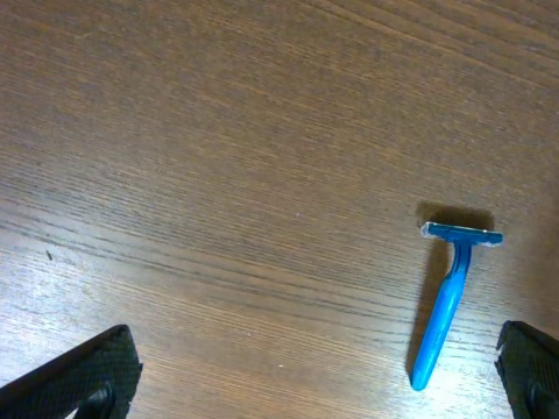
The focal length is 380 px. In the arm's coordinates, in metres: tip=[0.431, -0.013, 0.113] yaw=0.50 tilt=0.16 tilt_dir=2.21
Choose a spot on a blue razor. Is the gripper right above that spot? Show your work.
Blue razor: pixel (467, 238)
Spot straight below the gripper: (325, 205)
Offset right in the image ≈ 0.077 m
Offset up in the image ≈ -0.013 m
Image right, in the arm's axes = (cos(yaw), sin(yaw)) = (cos(0.50), sin(0.50)) = (0.878, 0.479)
Image up, in the arm's axes = (-sin(yaw), cos(yaw)) = (-0.479, 0.878)
Move = offset right · image right + offset up · image up = 0.077 · (0.878, 0.479) + (-0.013) · (-0.479, 0.878) = (0.074, 0.025) m
Goal = tip + move = (0.431, -0.013) + (0.074, 0.025) = (0.505, 0.012) m
Distance to move = √(0.074² + 0.025²) = 0.078 m
Lined up (within 0.02 m)? 0.078 ≥ 0.02, so no
